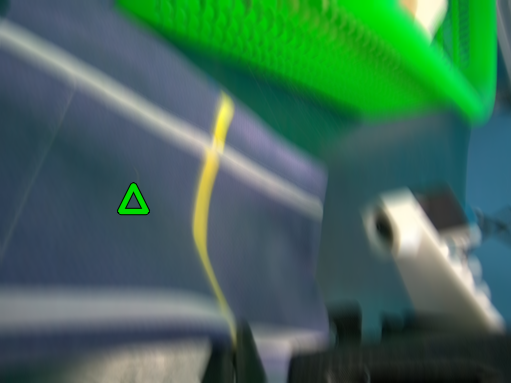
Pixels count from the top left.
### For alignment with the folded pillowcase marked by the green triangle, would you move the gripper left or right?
Left.

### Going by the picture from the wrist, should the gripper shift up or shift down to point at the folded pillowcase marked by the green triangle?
Up.

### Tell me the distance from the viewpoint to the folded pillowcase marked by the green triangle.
11cm.

